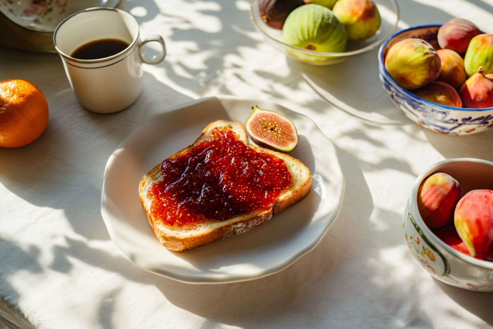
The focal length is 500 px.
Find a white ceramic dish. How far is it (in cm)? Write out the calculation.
Position in the image: (229, 250)
Edge pixels: (103, 192), (340, 204)
Size in pixels = sqrt((340 - 103)**2 + (204 - 192)**2) = 237 px
True size ~ 20.3 cm
Depth = focal length * true size / size in pixels = 500 * 20.3 / 237 = 42.8 cm
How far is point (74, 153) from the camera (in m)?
0.480
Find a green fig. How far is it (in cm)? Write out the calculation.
Position in the image: (314, 29)
Edge pixels: (284, 22), (346, 38)
Size in pixels = sqrt((346 - 284)**2 + (38 - 22)**2) = 64 px
True size ~ 6.4 cm
Depth = focal length * true size / size in pixels = 500 * 6.4 / 64 = 50.0 cm
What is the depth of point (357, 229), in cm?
43.4
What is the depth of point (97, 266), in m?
0.412
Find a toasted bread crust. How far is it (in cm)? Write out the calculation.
Position in the image: (227, 225)
Edge pixels: (150, 225), (308, 170)
Size in pixels = sqrt((308 - 150)**2 + (225 - 170)**2) = 167 px
True size ~ 14.0 cm
Depth = focal length * true size / size in pixels = 500 * 14.0 / 167 = 41.9 cm
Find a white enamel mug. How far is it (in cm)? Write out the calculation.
Position in the image: (106, 71)
Edge pixels: (86, 9), (123, 108)
Size in pixels = sqrt((123 - 86)**2 + (108 - 9)**2) = 106 px
True size ~ 10.3 cm
Depth = focal length * true size / size in pixels = 500 * 10.3 / 106 = 48.6 cm
